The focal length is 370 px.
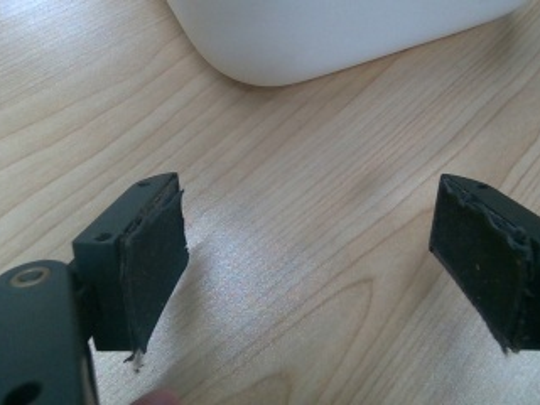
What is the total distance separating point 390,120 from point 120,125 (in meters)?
0.106

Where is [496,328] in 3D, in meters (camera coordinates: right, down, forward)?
(0.050, 0.028, 0.079)

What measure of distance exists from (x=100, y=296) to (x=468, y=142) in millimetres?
140

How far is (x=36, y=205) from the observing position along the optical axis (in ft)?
0.414

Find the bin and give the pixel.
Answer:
(333, 37)

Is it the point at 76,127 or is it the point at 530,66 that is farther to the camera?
the point at 530,66

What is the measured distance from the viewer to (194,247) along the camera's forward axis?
12.2 cm

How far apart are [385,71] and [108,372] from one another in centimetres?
15.2

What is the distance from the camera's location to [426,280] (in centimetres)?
11.9

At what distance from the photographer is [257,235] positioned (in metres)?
0.124

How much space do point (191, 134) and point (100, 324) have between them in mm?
83

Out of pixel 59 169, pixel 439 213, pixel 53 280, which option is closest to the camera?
pixel 53 280

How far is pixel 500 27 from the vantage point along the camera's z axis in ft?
0.567

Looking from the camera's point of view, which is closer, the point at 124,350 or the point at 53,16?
the point at 124,350

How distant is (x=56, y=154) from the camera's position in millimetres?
135

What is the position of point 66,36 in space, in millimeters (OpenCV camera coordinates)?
(-86, -71, 158)

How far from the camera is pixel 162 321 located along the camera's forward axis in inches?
4.41

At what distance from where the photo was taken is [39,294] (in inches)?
2.54
